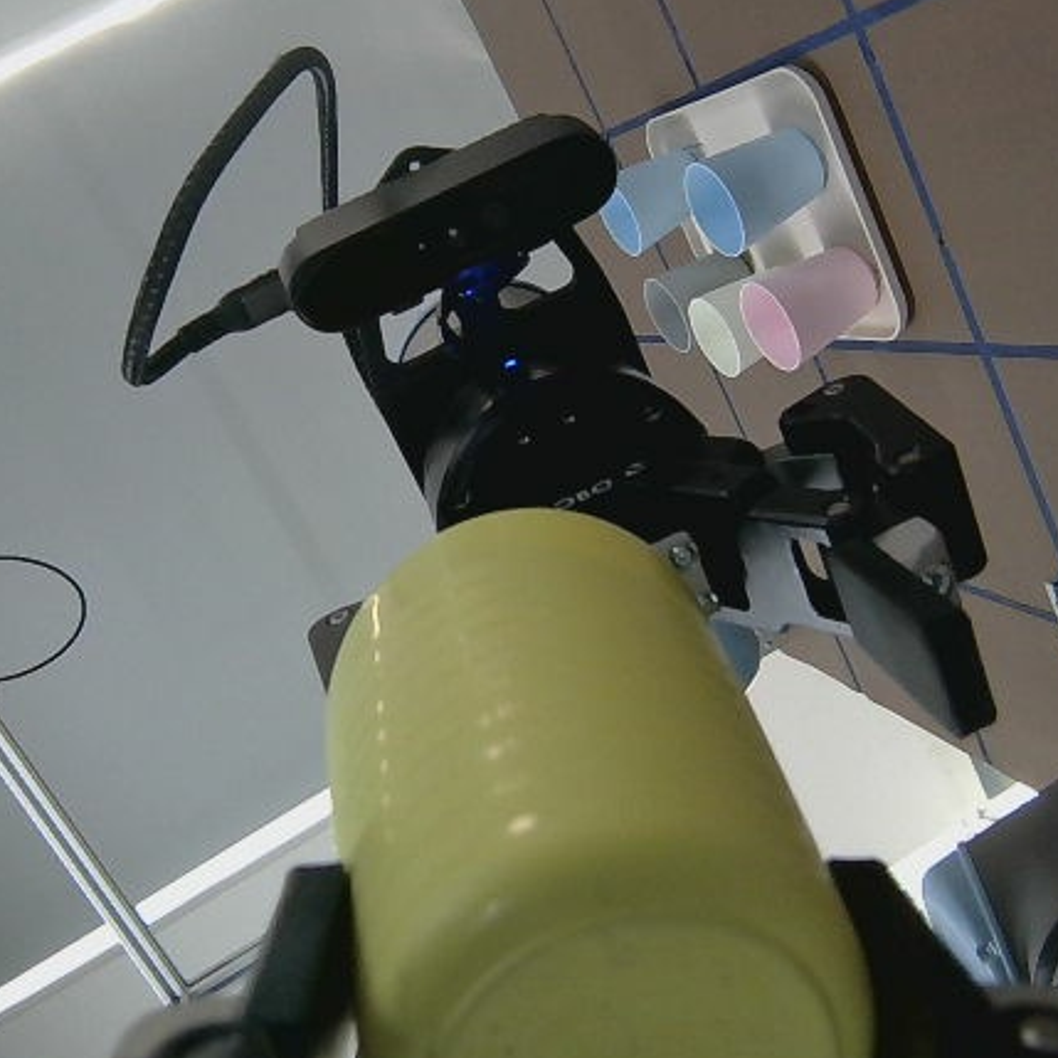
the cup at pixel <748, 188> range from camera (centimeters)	83
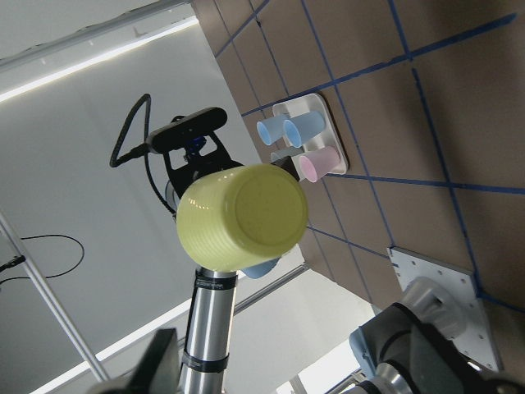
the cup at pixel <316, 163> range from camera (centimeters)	94
